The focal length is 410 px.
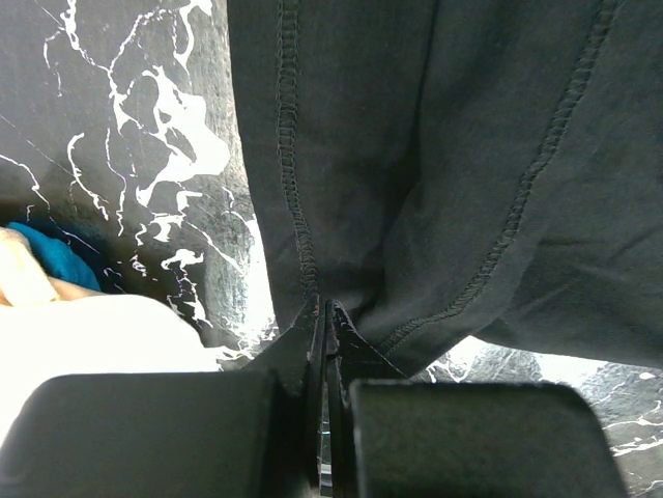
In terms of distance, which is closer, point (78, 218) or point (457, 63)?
point (457, 63)

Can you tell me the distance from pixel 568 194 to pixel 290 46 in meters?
0.107

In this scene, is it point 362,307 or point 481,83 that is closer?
point 481,83

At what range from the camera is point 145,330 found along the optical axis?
18.9 cm

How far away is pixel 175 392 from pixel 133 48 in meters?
0.126

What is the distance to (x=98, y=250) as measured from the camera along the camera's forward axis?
0.610ft

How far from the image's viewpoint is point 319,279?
7.29 inches

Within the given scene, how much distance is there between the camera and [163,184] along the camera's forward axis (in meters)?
0.157

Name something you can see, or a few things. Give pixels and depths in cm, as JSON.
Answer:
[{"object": "shirt", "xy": [435, 156], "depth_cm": 13.4}]

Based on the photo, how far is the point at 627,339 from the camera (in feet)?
0.585

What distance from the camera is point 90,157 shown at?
0.151 m

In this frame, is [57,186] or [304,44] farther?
[57,186]

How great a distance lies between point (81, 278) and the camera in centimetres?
18.5

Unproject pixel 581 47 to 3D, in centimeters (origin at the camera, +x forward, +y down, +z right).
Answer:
(10.7, -5.5, 6.6)

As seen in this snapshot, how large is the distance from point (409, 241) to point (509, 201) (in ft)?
0.124

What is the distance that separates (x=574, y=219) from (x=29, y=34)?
19.3cm

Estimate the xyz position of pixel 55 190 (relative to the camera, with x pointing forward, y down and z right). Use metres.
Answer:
(0.164, -0.026, -0.114)

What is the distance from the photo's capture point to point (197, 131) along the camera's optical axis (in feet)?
0.460
